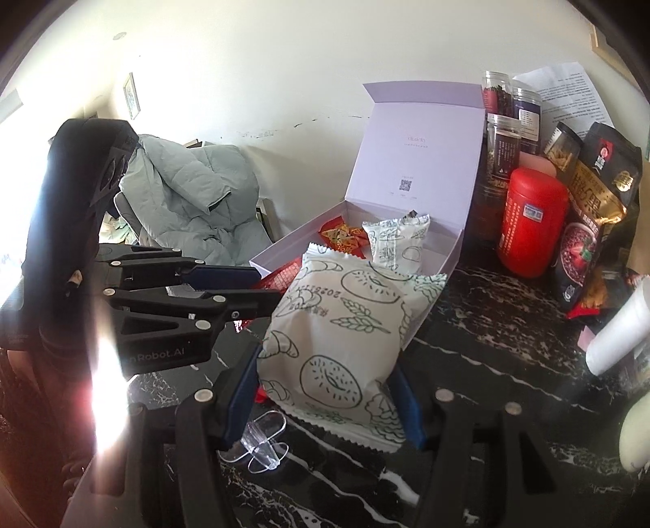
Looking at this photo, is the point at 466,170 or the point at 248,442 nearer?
the point at 248,442

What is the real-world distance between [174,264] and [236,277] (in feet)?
0.15

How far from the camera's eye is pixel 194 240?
0.70m

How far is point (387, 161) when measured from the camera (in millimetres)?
392

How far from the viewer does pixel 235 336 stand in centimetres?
31.5

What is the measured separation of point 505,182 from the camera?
0.29 m

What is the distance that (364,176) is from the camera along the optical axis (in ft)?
1.38

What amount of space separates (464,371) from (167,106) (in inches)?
66.54

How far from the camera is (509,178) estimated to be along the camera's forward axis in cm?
28.5

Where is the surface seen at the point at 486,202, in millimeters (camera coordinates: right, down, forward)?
(267, -129, 329)

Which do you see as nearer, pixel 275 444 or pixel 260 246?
pixel 275 444

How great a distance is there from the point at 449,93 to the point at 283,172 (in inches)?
24.76

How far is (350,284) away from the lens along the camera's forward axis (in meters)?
0.11

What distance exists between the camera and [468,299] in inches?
11.68

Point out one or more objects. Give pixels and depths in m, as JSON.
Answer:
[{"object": "puffy pastry packet", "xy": [336, 336], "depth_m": 0.094}]

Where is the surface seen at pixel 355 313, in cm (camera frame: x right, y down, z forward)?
(1.3, 1.3, 10.0)

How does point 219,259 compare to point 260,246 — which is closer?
point 219,259

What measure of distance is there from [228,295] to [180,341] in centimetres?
5.0
